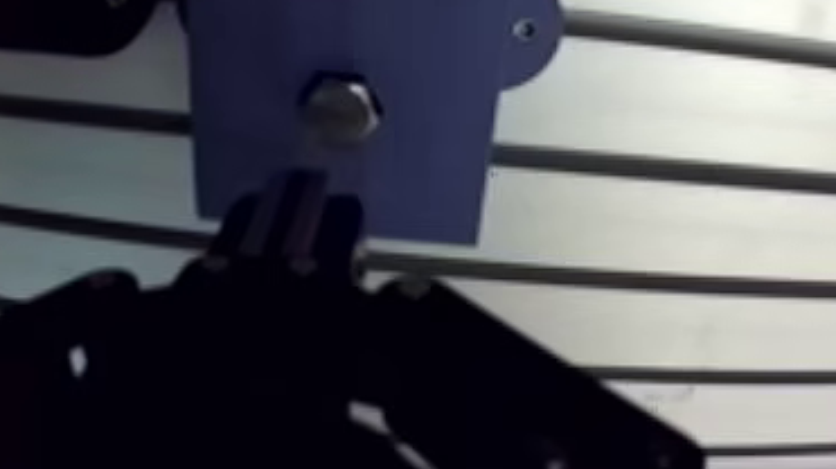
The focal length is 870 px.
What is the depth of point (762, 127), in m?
0.285
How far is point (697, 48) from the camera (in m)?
0.274
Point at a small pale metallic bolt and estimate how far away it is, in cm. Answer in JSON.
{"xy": [343, 113], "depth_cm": 20.1}
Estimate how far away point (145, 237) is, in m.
0.313
